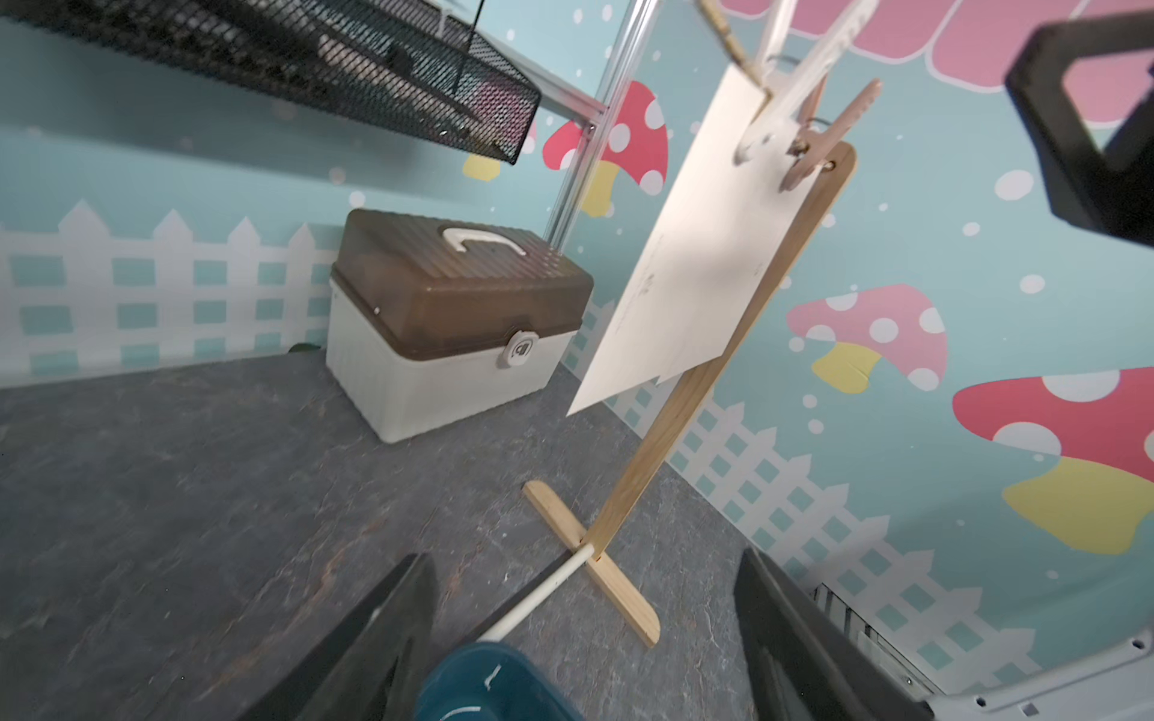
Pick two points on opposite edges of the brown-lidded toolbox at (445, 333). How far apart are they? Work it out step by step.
True span ≈ 32.7 cm
Opposite edges: (330, 319), (564, 349)
Span in pixels = sqrt((564 - 330)^2 + (349 - 319)^2) = 236 px
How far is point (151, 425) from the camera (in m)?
0.391
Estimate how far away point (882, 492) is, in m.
0.579
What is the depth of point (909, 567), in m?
0.574
